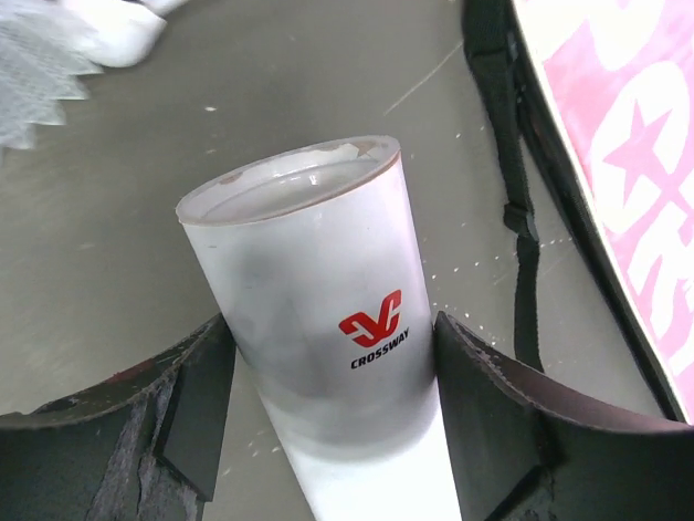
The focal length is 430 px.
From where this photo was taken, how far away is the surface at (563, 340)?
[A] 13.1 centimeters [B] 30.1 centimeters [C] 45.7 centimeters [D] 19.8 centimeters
B
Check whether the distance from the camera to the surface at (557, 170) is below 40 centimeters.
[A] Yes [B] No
A
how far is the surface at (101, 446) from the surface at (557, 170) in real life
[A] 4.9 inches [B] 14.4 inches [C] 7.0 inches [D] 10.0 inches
D
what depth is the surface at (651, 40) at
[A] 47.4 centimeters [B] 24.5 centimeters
B
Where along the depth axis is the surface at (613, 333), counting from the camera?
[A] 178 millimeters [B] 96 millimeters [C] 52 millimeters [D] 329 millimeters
D
